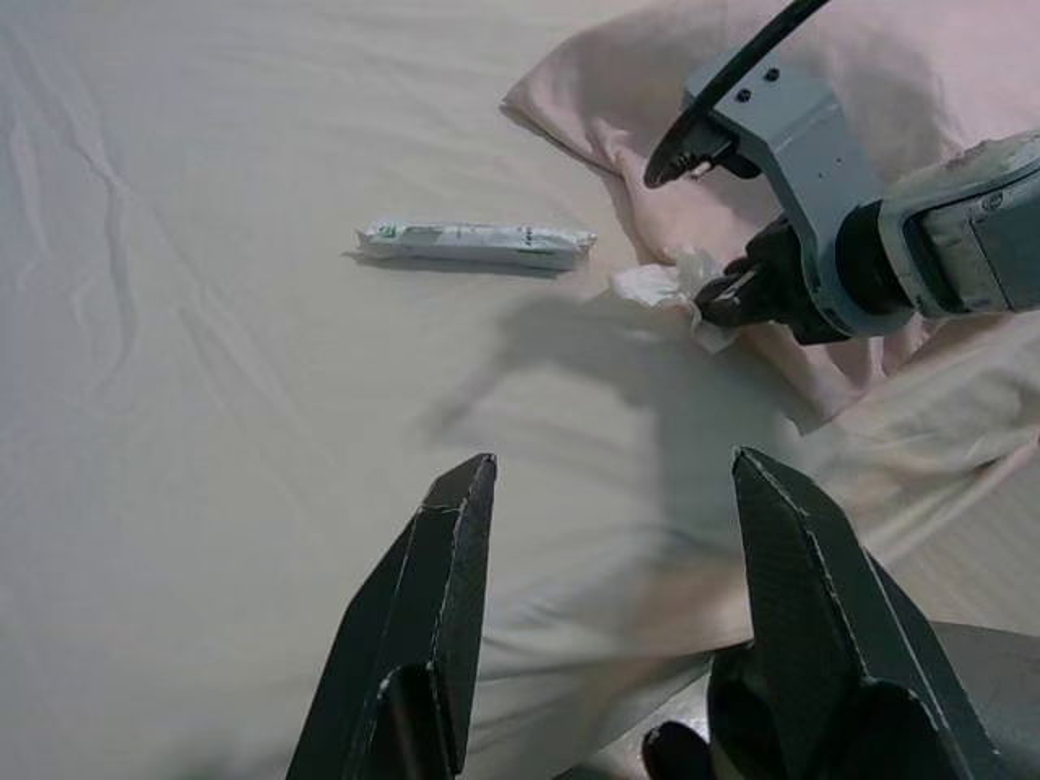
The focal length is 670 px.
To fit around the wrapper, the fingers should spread 24 mm.
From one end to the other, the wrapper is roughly 141 mm.
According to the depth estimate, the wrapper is 407 mm from the camera.
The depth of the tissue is 385 mm.
